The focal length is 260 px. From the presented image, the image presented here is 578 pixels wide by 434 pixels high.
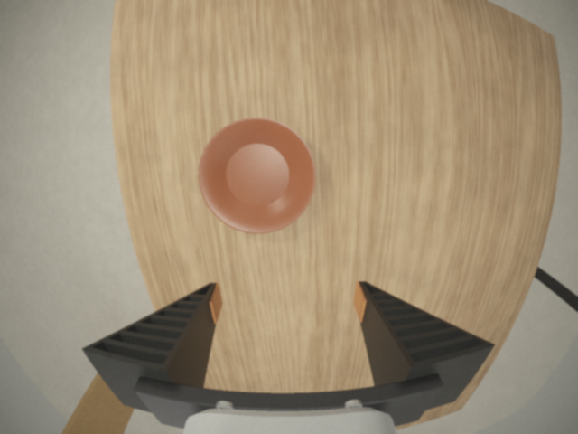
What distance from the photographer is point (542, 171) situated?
1.017 ft

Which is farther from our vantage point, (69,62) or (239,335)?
(69,62)

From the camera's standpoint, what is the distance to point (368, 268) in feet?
1.185

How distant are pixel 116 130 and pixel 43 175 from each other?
1604mm

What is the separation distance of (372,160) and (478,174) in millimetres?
181

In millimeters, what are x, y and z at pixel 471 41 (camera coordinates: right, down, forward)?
(269, -259, 250)

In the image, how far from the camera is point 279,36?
26.1 cm

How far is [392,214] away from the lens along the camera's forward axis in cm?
33.5

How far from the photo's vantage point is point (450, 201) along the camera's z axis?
329 mm

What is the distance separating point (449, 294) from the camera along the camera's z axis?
0.384 metres

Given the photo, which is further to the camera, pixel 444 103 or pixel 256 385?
pixel 256 385

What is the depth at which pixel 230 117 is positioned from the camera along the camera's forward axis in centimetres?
29.4

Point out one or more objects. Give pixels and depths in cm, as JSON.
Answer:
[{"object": "plate", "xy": [256, 175], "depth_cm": 31.4}]

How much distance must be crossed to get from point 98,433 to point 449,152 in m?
1.900

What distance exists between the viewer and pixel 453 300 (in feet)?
1.276

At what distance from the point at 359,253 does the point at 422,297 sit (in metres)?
0.154

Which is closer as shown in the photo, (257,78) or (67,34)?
(257,78)

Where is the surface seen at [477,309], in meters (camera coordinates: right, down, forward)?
(0.380, 0.187, 0.401)
